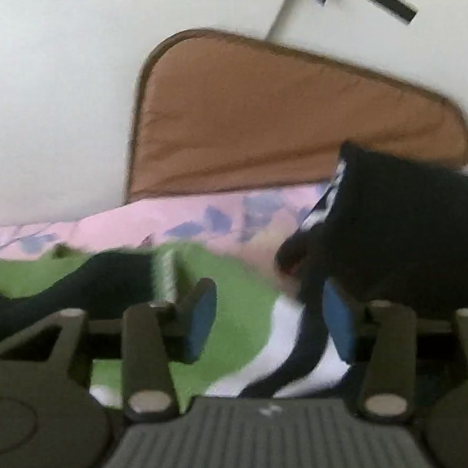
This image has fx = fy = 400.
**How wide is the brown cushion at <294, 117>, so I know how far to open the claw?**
Around 14.5 centimeters, I'd say.

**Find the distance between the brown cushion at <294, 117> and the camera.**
Looks like 38.9 centimeters.

